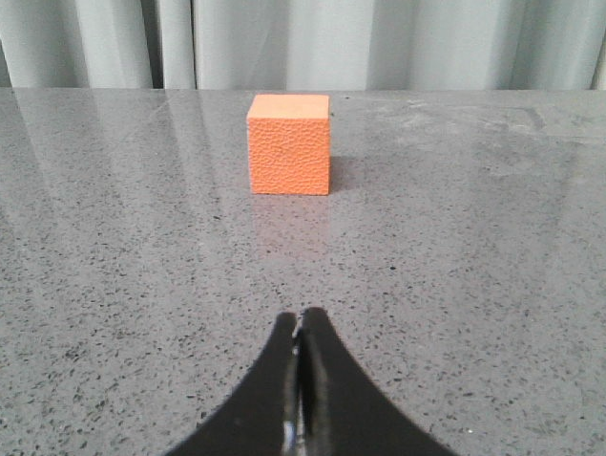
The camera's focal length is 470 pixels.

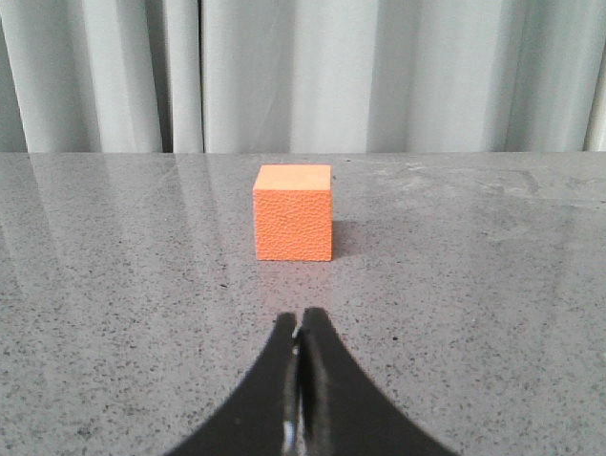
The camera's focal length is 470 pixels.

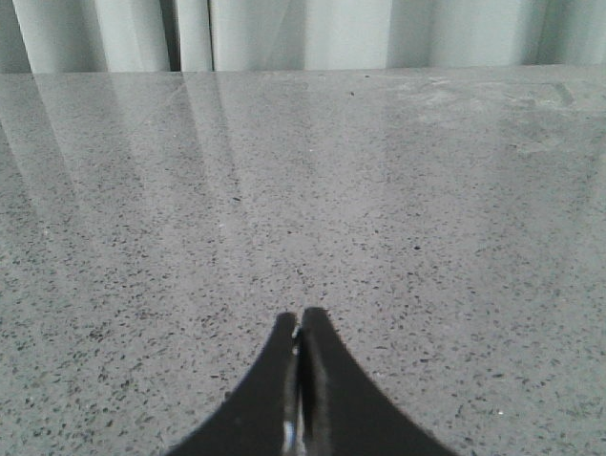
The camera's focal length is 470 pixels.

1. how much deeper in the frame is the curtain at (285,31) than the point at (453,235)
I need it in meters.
0.337 metres.
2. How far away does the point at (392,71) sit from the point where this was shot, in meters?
0.618 metres.
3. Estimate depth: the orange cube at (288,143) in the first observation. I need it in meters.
0.340 metres.
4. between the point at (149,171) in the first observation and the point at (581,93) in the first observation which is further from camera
The point at (581,93) in the first observation.
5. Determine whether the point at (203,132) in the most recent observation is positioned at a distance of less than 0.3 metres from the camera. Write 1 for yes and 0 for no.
0
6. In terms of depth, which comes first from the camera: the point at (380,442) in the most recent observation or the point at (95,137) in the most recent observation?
The point at (380,442) in the most recent observation.
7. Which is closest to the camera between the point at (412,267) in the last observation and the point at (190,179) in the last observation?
The point at (412,267) in the last observation.
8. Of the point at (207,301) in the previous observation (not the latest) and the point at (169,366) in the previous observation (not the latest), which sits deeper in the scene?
The point at (207,301) in the previous observation (not the latest).
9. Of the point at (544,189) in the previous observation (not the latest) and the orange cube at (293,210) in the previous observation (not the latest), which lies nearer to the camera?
The orange cube at (293,210) in the previous observation (not the latest).
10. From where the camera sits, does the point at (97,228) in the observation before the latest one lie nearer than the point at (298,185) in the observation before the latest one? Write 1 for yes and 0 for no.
0
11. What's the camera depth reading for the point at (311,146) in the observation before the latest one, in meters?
0.677 metres.
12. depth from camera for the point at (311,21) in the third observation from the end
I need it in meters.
0.605 metres.
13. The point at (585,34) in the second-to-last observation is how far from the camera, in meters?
0.605 metres.
